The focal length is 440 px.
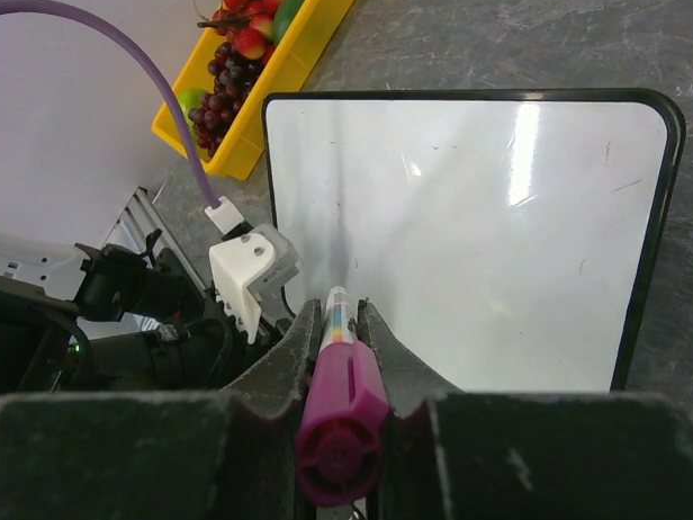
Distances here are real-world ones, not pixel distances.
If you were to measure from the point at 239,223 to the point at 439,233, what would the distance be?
138 mm

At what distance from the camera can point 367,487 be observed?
0.069 meters

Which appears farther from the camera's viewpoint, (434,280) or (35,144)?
(35,144)

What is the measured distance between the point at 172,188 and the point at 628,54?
64.3cm

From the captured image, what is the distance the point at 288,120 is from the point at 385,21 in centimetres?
27.1

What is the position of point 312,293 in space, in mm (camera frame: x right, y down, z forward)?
(-31, 30, 402)

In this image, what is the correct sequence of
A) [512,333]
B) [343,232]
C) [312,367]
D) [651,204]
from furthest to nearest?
[343,232]
[512,333]
[651,204]
[312,367]

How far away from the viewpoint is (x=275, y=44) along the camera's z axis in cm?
58.7

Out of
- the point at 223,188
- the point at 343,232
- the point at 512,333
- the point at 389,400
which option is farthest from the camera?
the point at 223,188

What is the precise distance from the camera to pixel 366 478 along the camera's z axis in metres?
0.069

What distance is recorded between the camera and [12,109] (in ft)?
2.129

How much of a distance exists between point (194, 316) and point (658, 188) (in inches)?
20.36

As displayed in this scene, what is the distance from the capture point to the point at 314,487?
0.068 meters

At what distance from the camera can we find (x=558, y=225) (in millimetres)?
224

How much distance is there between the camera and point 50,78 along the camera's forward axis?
65.5 centimetres

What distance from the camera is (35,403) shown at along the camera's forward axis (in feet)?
0.113

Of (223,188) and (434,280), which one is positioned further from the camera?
(223,188)

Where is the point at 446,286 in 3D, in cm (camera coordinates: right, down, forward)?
(6.5, 1.7, 28.7)

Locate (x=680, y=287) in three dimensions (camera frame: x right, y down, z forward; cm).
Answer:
(21.1, 1.7, 27.4)

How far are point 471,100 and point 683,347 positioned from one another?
197 mm

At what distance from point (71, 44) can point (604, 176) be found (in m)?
0.749

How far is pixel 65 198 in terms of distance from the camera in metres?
0.751
